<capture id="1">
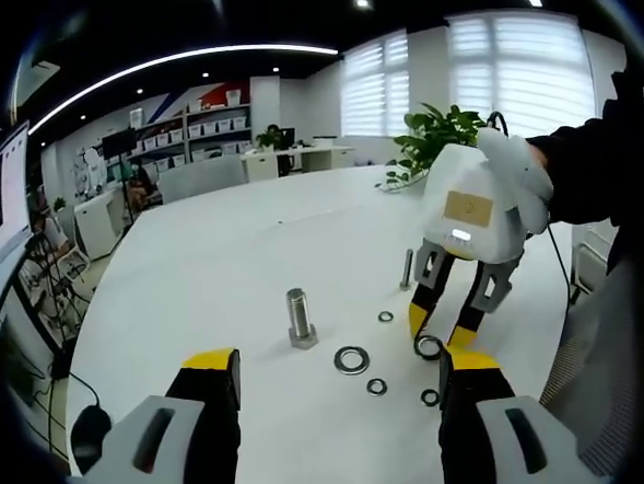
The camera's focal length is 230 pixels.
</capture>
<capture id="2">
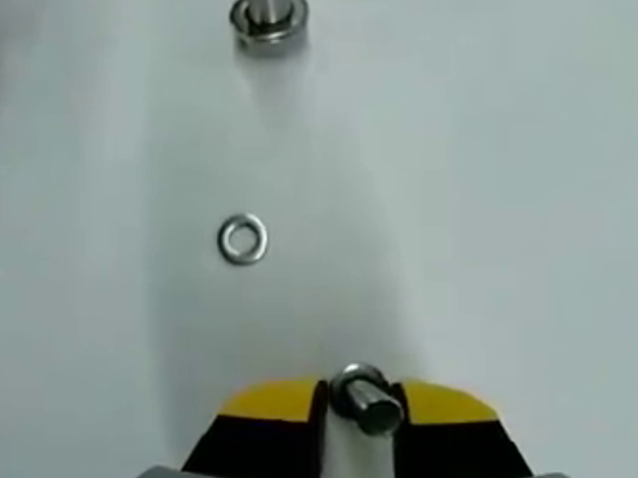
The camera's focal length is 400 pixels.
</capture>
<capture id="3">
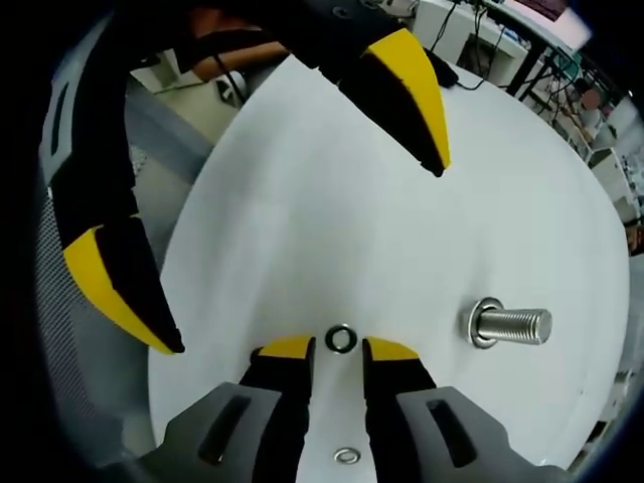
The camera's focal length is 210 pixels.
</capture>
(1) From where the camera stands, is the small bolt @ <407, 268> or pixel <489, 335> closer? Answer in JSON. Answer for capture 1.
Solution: {"answer": "pixel <489, 335>"}
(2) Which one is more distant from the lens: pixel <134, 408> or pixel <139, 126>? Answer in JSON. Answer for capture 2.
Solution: {"answer": "pixel <139, 126>"}
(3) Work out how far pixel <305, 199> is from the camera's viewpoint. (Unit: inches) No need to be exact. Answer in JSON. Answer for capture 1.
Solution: {"answer_in": 28}
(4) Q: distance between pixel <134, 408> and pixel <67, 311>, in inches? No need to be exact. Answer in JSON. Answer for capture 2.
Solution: {"answer_in": 2}
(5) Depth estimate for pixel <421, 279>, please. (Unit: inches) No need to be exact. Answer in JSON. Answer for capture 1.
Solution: {"answer_in": 8}
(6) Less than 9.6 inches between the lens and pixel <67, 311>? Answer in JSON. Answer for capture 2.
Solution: {"answer": true}
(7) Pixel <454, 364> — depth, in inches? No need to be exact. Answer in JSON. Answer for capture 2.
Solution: {"answer_in": 5}
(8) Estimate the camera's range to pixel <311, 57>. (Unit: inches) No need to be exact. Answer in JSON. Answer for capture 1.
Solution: {"answer_in": 151}
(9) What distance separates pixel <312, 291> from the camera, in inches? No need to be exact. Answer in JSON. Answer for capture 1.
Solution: {"answer_in": 12}
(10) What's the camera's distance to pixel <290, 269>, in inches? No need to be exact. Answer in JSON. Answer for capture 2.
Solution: {"answer_in": 6}
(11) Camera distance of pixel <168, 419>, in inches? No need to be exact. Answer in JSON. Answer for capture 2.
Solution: {"answer_in": 5}
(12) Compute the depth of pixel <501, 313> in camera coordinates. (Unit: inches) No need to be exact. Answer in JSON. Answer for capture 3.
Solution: {"answer_in": 4}
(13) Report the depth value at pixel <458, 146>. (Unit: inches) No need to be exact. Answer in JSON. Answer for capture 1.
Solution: {"answer_in": 4}
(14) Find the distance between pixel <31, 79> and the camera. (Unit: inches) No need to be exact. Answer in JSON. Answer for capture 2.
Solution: {"answer_in": 7}
